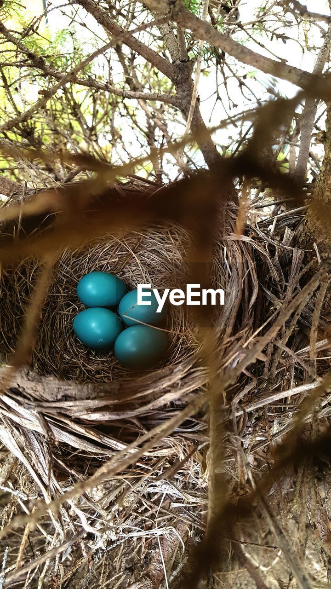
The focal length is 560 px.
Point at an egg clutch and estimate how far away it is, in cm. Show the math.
Location: (119, 321)
Endpoints: (79, 282), (159, 360)
Size in pixels = √((159 - 79)² + (360 - 282)²) = 112 px
Actual size ≈ 5.8 cm
Depth = focal length × actual size / size in pixels = 560 × 5.8 / 112 = 29.0 cm
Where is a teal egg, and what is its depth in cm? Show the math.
Location: (140, 347)
Endpoints: (114, 353), (167, 340)
Size in pixels = √((167 - 114)² + (353 - 340)²) = 55 px
Actual size ≈ 2.7 cm
Depth = focal length × actual size / size in pixels = 560 × 2.7 / 55 = 27.5 cm
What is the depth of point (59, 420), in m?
0.228
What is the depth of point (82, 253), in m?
0.318
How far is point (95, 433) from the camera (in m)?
0.223
